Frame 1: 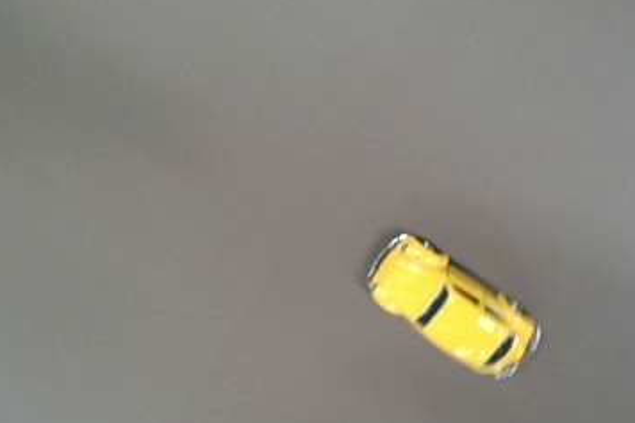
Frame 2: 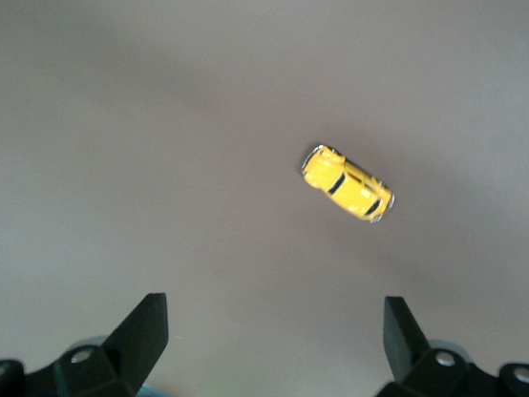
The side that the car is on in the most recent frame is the right.
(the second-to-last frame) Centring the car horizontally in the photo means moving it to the left.
